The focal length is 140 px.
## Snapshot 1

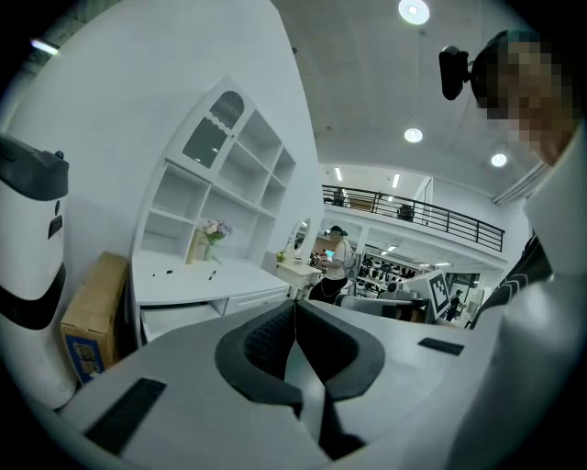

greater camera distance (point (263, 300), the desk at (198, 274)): point (263, 300)
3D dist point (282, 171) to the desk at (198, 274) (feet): 4.2
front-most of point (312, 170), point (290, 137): point (290, 137)
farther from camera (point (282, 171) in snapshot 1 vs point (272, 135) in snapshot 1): point (282, 171) in snapshot 1
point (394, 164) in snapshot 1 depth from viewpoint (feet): 13.6
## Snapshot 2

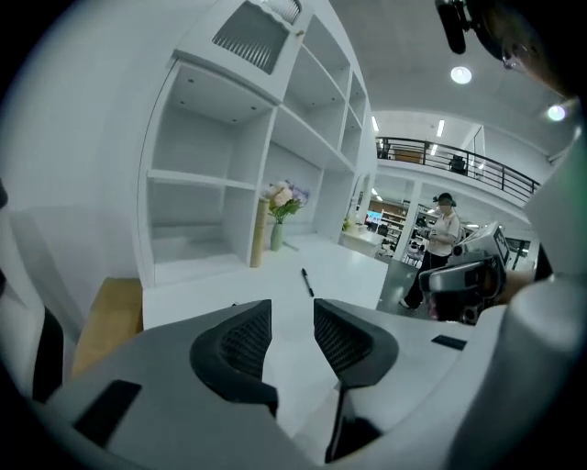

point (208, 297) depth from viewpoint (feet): 0.9
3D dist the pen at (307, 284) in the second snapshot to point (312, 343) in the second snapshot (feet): 0.7
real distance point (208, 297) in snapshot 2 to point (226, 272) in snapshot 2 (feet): 0.4
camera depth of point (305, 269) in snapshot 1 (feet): 7.3
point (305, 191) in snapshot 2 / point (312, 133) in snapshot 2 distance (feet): 0.8
